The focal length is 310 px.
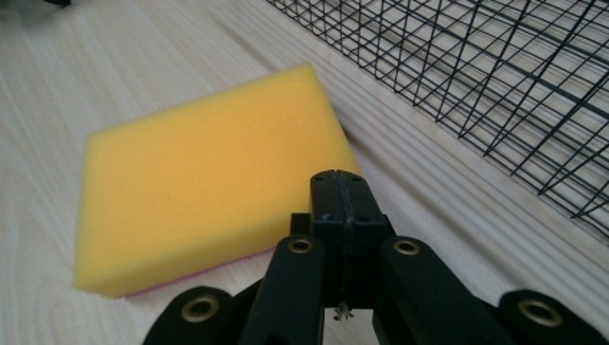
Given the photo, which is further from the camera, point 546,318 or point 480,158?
point 480,158

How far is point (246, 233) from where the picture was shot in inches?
4.48

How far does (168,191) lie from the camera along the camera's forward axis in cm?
12.2

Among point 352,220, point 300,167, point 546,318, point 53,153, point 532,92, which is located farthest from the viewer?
point 53,153

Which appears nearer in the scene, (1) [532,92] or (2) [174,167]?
(2) [174,167]

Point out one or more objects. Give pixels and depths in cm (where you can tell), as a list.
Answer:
- sponge (208,184): 12.1 cm
- basket (487,79)

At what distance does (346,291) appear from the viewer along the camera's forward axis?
0.251 ft

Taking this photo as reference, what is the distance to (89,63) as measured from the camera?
0.698 ft

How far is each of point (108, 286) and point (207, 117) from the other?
7.7cm

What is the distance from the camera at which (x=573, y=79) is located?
0.149m

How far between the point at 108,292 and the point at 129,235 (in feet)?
0.082

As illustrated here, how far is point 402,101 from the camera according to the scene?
15.9cm

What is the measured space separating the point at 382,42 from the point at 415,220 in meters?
0.108

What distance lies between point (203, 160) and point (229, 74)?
8.1 centimetres

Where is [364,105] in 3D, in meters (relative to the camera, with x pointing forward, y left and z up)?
(0.162, -0.031, 0.034)

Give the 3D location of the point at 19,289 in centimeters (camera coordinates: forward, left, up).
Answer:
(14.1, 12.9, -5.3)

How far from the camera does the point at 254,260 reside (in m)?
0.128

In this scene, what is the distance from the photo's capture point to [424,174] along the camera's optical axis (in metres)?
0.139
